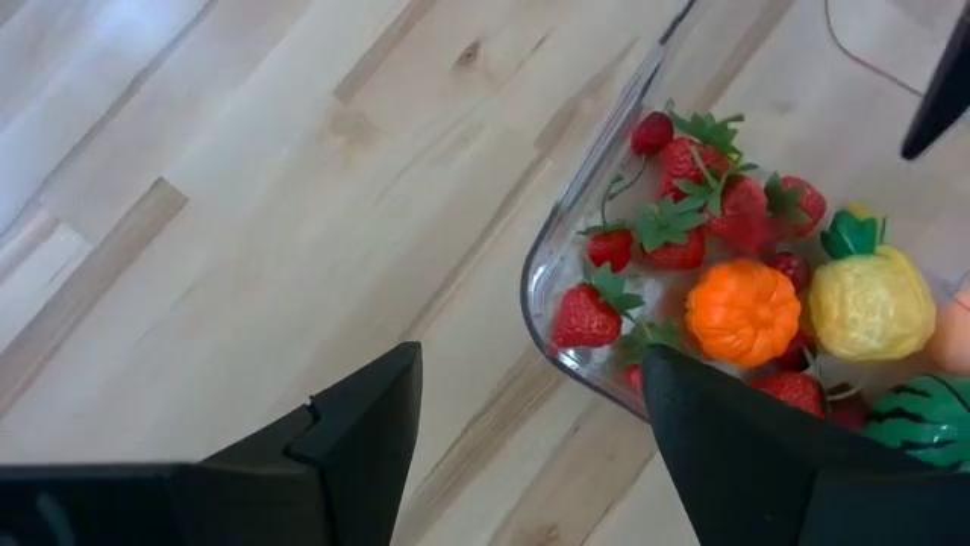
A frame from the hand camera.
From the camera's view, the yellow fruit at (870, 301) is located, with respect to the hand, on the right.
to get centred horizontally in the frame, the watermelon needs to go left.
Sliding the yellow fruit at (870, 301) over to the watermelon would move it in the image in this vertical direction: down.
